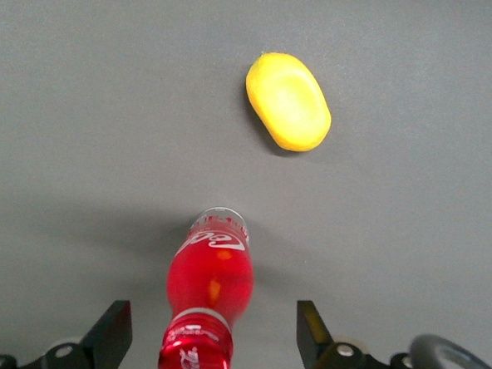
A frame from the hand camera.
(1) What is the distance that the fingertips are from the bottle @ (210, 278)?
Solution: approximately 2.0 cm
